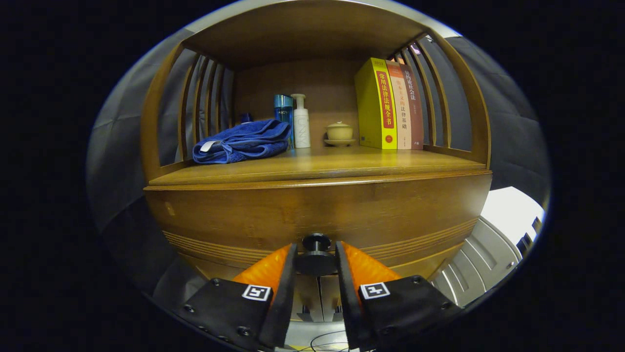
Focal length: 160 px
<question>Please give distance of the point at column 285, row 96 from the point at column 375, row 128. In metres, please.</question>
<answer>0.315 metres.</answer>
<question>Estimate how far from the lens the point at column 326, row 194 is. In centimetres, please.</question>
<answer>13.9 centimetres.</answer>
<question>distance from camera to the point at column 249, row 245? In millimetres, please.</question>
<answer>161 millimetres.</answer>
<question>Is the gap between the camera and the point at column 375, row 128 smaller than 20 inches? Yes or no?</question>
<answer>Yes.</answer>
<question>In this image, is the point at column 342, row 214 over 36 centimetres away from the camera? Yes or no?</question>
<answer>No.</answer>
